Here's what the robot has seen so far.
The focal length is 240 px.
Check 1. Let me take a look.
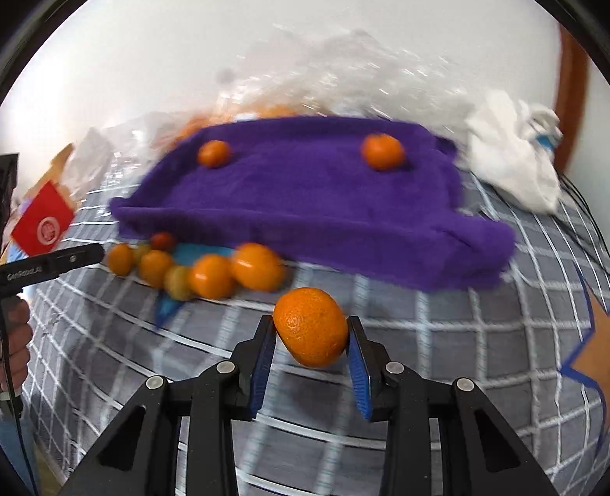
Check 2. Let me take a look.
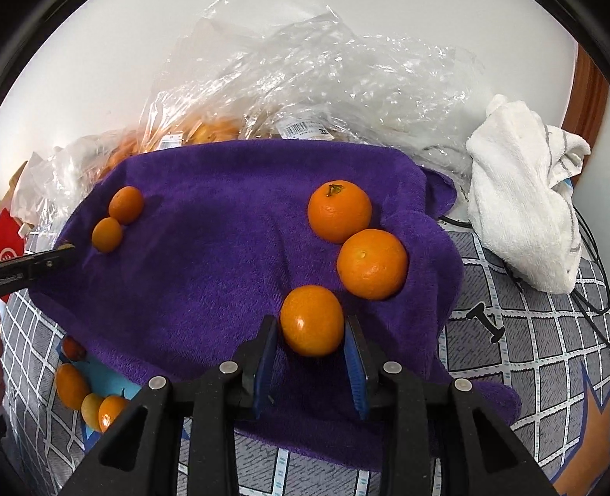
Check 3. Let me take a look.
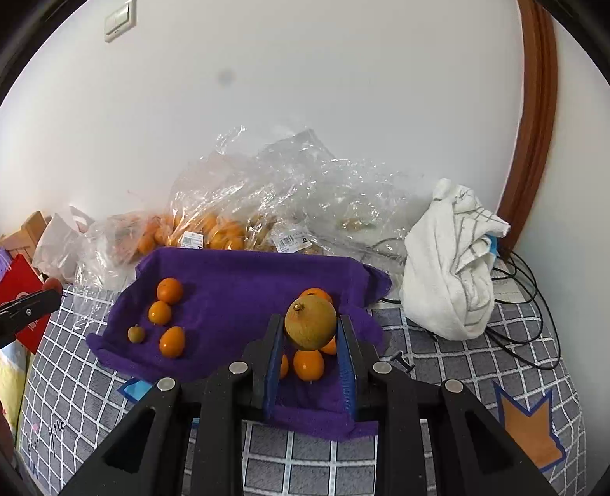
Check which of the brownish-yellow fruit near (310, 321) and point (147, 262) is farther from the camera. Point (147, 262)
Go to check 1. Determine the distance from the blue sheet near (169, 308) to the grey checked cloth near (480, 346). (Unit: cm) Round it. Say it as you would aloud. Twenty-three centimetres
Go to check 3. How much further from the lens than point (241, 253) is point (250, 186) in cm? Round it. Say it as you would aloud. Six centimetres
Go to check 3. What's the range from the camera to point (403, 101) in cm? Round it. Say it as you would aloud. Thirty-two centimetres
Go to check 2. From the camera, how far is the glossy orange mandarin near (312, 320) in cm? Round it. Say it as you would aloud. Ten centimetres
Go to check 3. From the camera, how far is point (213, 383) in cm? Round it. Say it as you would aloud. Six centimetres
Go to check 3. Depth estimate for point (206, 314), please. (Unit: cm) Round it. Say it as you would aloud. Twenty-nine centimetres
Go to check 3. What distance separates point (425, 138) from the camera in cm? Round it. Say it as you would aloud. Thirty-six centimetres
